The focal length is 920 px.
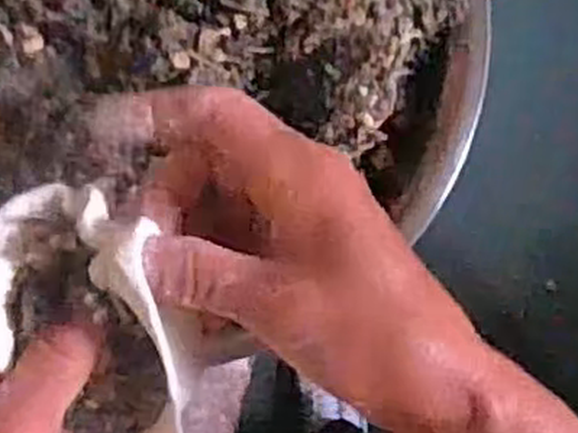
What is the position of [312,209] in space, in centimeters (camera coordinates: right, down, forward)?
(0.7, -0.2, 27.7)

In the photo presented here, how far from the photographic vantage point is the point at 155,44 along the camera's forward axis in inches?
14.09

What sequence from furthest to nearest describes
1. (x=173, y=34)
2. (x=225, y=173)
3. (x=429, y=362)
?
(x=173, y=34), (x=225, y=173), (x=429, y=362)

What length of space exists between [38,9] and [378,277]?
0.17m

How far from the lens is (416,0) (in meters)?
0.43

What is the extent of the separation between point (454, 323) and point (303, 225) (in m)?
0.06

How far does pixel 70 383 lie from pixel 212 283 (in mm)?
59

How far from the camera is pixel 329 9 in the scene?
375 mm

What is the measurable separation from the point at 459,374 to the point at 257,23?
0.17m

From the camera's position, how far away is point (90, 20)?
14.07 inches

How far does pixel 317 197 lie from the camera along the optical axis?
0.912 ft

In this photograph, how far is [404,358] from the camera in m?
0.27

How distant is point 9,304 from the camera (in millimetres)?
296

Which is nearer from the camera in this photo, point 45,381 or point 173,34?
point 45,381

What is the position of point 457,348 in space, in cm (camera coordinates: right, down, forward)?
(5.1, 4.0, 27.4)

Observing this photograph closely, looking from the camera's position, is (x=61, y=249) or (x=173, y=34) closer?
(x=61, y=249)

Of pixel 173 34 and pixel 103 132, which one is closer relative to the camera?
pixel 103 132

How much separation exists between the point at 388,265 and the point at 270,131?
5.7 centimetres

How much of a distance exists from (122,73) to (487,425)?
19.6 cm

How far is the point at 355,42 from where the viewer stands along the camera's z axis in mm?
378

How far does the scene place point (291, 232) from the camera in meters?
0.28

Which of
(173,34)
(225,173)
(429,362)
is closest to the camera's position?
(429,362)

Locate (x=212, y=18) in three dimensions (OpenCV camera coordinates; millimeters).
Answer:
(-30, -78, 372)
